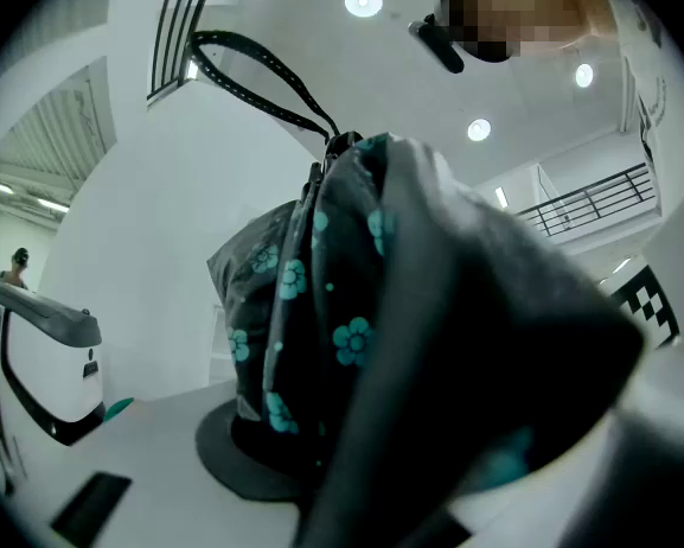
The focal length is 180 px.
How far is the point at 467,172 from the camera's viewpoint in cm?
326.0

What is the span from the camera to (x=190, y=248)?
107.2cm

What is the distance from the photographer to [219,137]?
1418mm

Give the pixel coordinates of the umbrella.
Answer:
[311, 300]

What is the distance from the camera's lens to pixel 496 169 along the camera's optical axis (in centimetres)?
304.9

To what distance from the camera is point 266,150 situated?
68.02 inches

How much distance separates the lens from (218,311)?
0.919 meters

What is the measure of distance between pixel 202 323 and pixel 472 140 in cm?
500.2

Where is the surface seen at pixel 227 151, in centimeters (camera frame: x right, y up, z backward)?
(-114.8, 124.1, -143.2)

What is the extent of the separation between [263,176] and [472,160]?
415.0 centimetres

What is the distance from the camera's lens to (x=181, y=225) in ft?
3.481

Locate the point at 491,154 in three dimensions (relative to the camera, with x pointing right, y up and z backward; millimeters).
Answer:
(3228, 2650, -2823)

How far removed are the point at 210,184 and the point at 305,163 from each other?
46.84 inches

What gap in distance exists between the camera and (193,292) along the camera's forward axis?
1016mm
